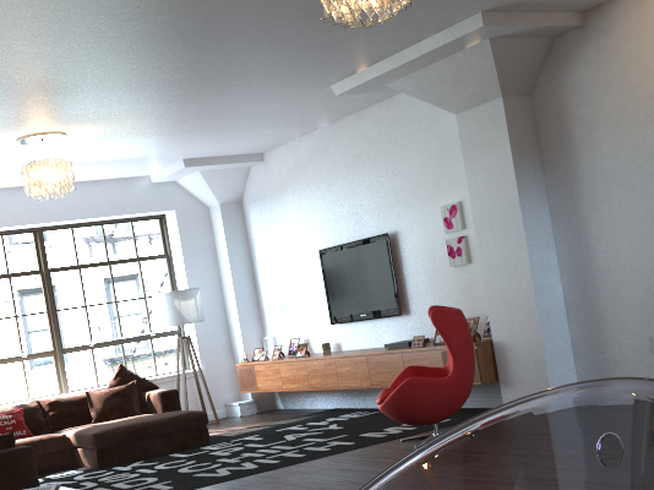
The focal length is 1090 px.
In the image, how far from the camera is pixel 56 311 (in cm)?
1250

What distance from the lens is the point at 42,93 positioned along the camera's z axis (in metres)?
7.97

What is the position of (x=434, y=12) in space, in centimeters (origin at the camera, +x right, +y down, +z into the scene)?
(73, -158, 750)

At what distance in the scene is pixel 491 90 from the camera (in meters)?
8.64

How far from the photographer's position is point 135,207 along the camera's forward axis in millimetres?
12820

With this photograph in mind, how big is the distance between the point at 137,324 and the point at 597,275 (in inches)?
252

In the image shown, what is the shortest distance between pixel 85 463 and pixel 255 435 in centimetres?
162

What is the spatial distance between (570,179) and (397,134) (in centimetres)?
230

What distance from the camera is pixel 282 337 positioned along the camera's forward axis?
41.8 feet

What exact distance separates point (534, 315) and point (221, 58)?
10.3 ft

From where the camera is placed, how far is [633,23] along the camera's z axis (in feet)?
25.7

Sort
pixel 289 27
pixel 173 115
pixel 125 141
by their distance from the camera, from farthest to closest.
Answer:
pixel 125 141 → pixel 173 115 → pixel 289 27

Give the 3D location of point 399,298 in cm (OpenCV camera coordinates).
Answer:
(72, 52, 1064)

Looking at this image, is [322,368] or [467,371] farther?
[322,368]

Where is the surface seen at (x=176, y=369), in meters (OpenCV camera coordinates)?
(-1.73, 1.44, 12.51)

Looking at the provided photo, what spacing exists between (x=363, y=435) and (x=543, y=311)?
1.85m

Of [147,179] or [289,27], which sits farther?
[147,179]

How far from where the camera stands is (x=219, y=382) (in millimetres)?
13073

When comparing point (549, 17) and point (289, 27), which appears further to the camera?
point (549, 17)

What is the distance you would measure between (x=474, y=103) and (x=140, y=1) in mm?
3529

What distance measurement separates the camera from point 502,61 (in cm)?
838

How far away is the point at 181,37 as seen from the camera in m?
7.06

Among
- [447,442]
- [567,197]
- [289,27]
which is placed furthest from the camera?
[567,197]
